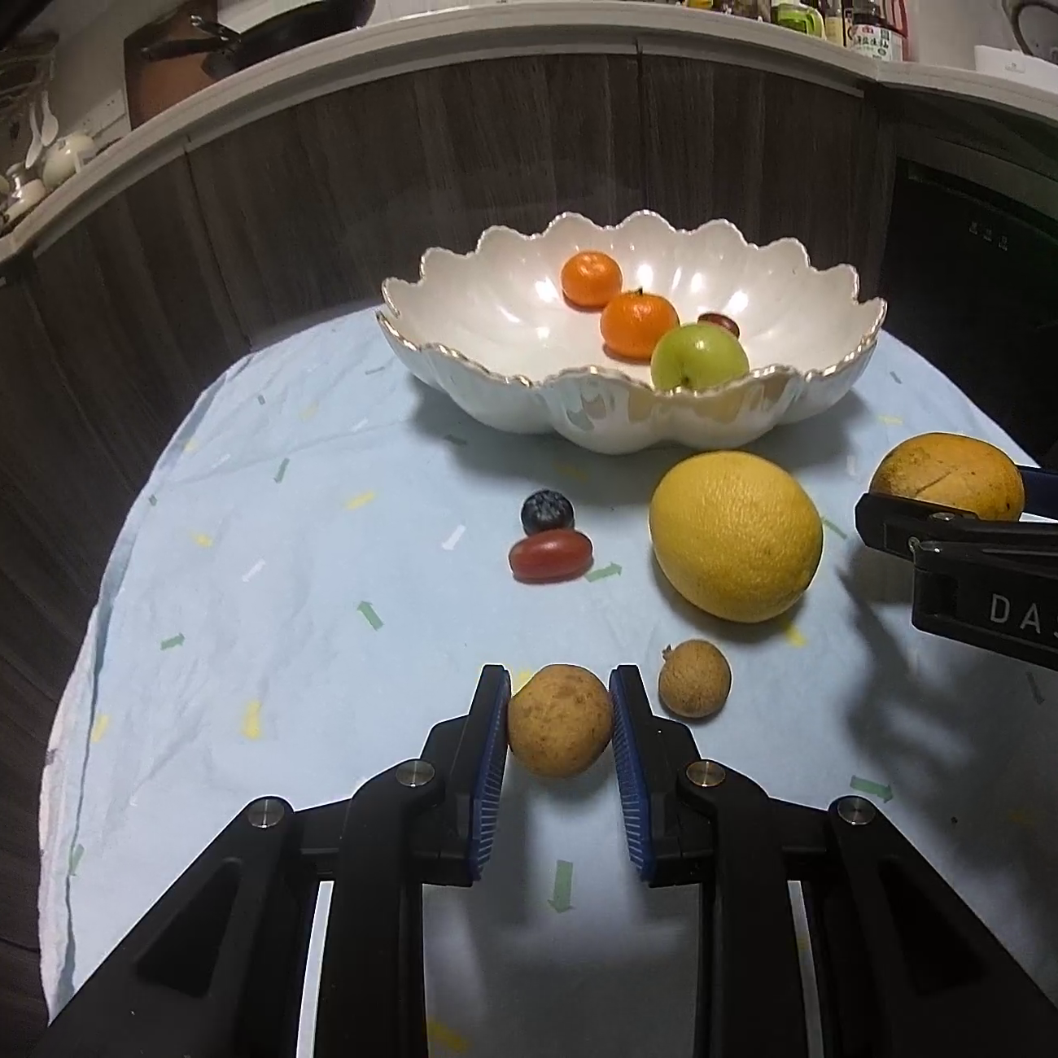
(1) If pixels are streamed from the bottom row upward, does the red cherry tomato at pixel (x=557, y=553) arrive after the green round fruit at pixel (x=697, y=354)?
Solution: no
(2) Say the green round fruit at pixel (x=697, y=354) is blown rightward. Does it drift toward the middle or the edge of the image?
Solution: the edge
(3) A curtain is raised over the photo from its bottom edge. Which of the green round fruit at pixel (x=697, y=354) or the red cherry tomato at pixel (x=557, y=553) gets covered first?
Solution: the red cherry tomato
